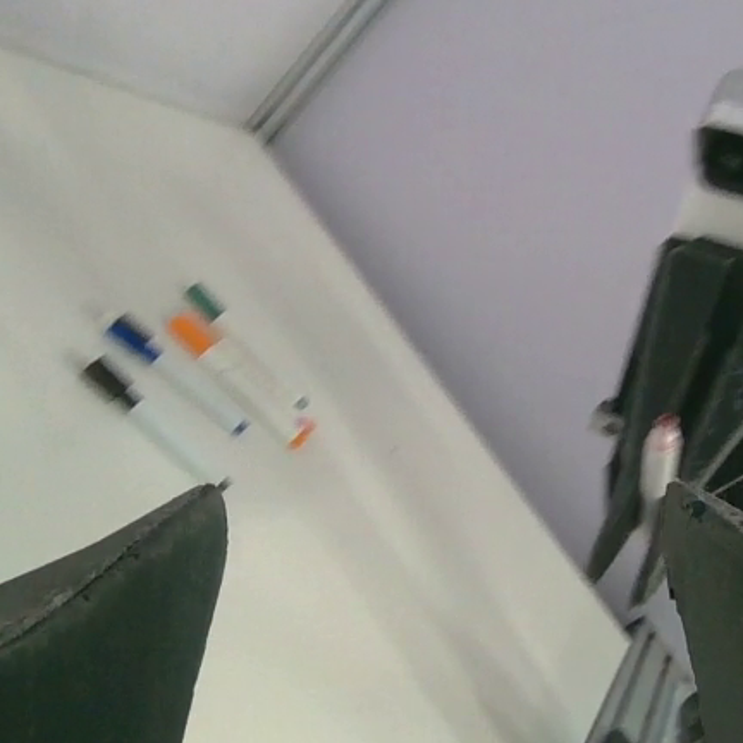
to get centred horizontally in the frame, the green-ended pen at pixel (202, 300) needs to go right.
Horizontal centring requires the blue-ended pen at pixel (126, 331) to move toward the right.
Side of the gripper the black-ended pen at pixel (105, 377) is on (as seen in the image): left
